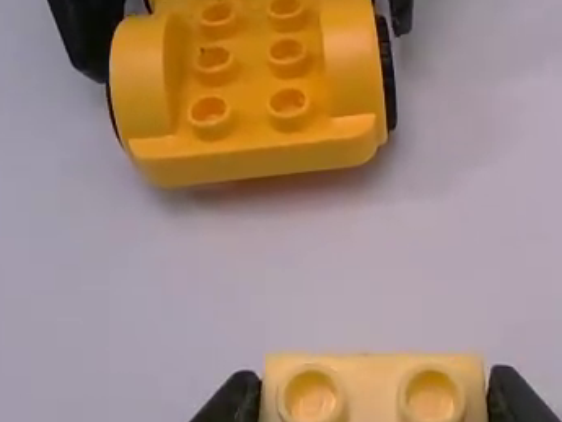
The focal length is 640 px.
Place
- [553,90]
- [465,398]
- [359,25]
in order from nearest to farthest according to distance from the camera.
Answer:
[465,398], [359,25], [553,90]

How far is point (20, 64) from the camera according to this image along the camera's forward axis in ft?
0.636

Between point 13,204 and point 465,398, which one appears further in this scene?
point 13,204

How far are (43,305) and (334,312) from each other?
61 mm

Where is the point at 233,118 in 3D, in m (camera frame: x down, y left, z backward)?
(-0.019, 0.009, -0.132)

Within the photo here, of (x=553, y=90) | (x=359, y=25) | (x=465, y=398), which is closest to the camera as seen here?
(x=465, y=398)

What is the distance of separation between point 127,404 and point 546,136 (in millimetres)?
109

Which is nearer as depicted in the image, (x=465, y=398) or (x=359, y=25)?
(x=465, y=398)

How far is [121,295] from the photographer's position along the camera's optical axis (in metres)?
0.141

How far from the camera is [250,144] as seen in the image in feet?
0.432

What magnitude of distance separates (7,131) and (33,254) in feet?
0.143

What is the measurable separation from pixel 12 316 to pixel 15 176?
0.040 m

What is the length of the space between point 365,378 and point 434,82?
9.5cm

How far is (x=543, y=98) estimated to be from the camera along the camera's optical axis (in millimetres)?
154

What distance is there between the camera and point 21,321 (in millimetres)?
141

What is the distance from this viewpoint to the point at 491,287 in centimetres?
12.6

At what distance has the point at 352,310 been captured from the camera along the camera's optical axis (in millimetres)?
129

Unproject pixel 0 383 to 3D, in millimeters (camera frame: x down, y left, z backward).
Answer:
(33, 53, -134)

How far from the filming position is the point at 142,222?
15.2 centimetres

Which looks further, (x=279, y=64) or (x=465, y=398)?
(x=279, y=64)

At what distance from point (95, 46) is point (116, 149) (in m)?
0.026

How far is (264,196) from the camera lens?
15.0 cm

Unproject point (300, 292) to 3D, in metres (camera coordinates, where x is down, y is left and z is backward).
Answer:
(0.017, -0.004, -0.134)
